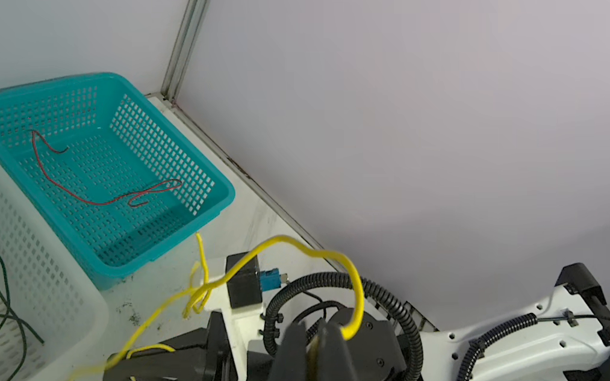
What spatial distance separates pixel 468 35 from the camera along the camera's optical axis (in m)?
0.630

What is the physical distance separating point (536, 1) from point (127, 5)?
27.80 inches

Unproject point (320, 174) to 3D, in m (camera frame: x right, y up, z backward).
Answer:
(0.034, 0.036, -0.891)

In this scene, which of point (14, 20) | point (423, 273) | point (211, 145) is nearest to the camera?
point (14, 20)

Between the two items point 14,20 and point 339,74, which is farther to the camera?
point 339,74

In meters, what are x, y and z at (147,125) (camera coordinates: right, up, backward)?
(-0.299, 0.119, -0.771)

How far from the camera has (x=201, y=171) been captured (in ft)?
2.454

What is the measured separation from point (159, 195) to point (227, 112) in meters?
0.268

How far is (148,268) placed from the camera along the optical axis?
27.00 inches

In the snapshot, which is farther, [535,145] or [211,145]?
[211,145]

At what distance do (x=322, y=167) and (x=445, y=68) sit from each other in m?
0.326

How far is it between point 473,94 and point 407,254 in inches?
13.34

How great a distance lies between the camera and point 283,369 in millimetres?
85

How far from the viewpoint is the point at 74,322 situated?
20.91 inches

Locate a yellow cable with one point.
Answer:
[290, 242]

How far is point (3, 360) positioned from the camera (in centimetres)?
52.7

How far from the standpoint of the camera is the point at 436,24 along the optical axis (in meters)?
0.649

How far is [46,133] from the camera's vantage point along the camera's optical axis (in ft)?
2.369
